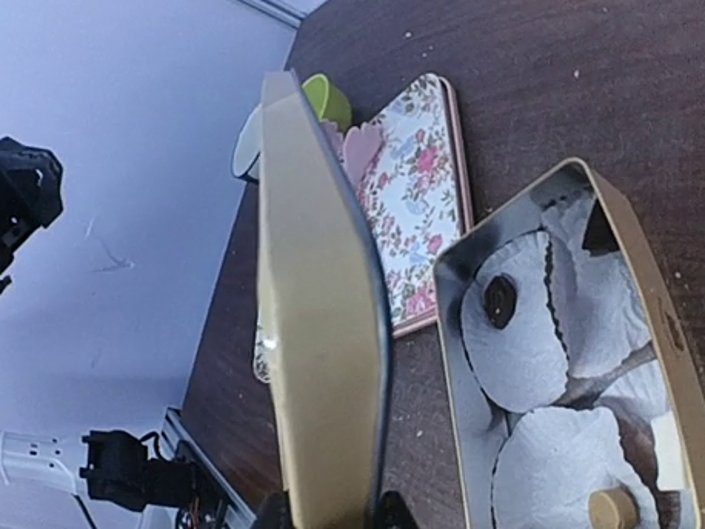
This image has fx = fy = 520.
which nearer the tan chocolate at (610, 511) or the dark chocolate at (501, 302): The tan chocolate
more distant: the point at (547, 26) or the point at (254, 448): The point at (254, 448)
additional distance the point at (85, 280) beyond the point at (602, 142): 44 cm
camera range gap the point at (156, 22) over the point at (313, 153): 70 cm
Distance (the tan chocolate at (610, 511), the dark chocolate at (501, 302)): 14 cm
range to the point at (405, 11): 54 cm
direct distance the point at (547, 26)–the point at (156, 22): 68 cm
